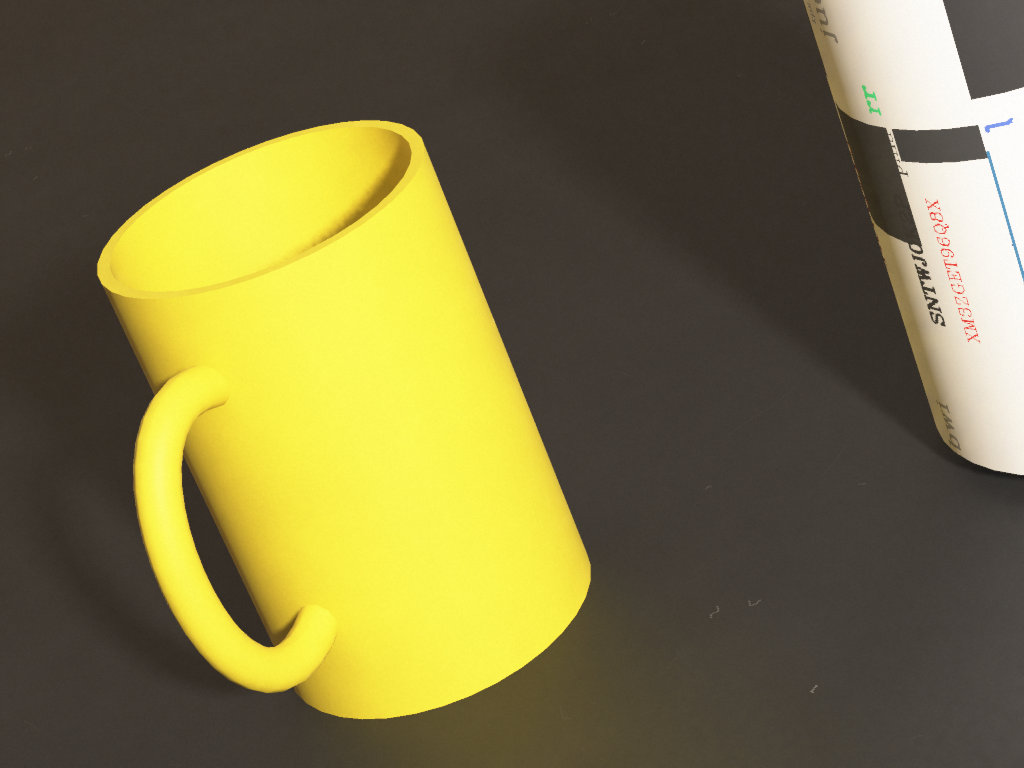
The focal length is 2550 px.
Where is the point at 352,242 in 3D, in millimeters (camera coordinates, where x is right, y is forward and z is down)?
(-33, 534, -30)

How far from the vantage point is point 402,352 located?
54.6cm

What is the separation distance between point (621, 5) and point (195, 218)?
0.374 metres

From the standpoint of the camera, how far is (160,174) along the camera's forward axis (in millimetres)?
952

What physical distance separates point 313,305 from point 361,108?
16.27 inches

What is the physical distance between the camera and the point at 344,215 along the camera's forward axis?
602 mm

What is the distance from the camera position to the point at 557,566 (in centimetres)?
58.7

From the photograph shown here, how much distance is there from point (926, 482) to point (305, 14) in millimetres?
533

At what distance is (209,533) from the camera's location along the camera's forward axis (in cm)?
69.1

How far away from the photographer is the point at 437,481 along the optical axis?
558 mm

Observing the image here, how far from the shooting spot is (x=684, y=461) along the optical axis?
63.7 cm

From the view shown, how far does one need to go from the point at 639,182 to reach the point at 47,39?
45.3 centimetres

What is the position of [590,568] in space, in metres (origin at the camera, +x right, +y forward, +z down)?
(0.019, 0.608, 0.044)

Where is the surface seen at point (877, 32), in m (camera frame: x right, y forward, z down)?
(0.075, 0.522, -0.072)

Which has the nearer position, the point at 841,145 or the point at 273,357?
the point at 273,357

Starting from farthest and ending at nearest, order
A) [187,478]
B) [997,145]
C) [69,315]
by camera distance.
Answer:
1. [69,315]
2. [187,478]
3. [997,145]

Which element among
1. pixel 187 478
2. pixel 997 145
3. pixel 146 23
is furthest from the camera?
pixel 146 23

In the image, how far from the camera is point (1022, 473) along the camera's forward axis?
56.8cm

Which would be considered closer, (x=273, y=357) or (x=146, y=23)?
(x=273, y=357)

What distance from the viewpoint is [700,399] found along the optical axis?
26.04 inches

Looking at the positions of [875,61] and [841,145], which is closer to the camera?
[875,61]

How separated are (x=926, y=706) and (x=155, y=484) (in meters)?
0.164

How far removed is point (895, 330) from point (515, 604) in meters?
0.141
